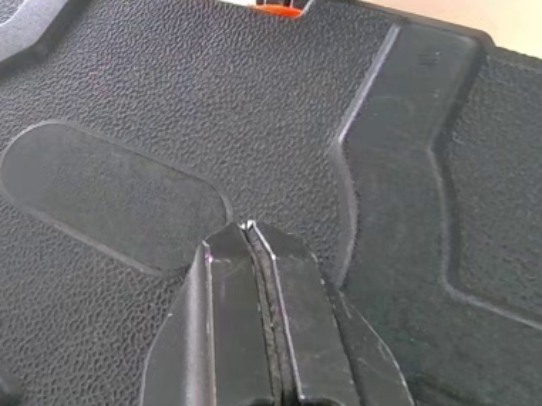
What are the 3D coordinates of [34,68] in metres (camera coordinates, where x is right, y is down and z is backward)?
(-0.060, -0.034, -0.137)

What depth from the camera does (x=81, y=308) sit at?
109 millimetres

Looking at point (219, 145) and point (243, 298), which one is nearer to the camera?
point (243, 298)

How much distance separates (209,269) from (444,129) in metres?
0.061

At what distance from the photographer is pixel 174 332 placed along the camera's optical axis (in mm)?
70

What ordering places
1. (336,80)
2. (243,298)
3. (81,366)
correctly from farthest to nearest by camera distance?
1. (336,80)
2. (81,366)
3. (243,298)

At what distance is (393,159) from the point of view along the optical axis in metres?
0.114

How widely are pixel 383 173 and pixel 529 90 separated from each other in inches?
1.43

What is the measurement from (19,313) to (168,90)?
0.059 metres

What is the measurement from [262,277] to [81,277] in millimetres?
46

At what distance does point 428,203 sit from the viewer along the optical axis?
0.110m

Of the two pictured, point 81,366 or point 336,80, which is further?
point 336,80

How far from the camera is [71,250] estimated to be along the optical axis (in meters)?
0.115

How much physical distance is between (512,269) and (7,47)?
125 mm

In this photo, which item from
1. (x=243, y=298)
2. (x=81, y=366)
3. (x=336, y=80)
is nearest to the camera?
(x=243, y=298)

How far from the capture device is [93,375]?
3.99 inches

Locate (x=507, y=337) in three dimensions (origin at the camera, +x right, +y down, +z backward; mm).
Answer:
(39, 22, -97)

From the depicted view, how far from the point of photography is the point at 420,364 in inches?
3.73

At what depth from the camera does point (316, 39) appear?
0.130 meters

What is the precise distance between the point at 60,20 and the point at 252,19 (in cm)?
5.0

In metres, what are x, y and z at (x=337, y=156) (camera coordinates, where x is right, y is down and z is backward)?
(0.013, -0.009, -0.115)

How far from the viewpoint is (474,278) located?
0.338 feet

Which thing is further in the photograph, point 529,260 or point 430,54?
point 430,54
